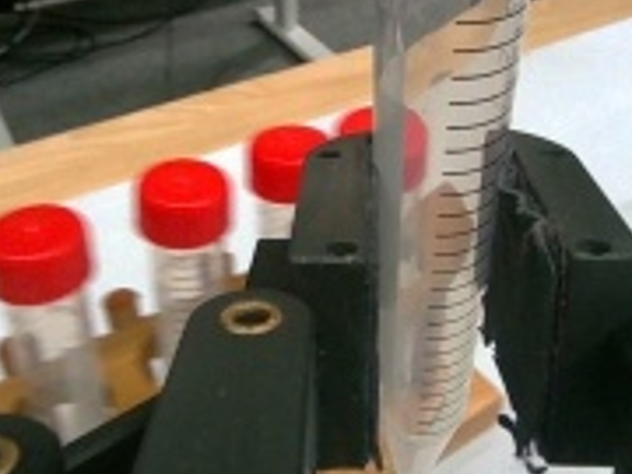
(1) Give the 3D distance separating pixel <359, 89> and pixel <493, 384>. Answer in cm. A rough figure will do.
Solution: about 27 cm
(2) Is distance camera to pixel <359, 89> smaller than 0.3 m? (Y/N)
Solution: N
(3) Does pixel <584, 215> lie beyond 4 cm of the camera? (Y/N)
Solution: Y
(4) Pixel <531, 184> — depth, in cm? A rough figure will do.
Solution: about 9 cm
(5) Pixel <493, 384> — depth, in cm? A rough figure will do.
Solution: about 28 cm
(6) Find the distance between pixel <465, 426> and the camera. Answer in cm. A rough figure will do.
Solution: about 26 cm
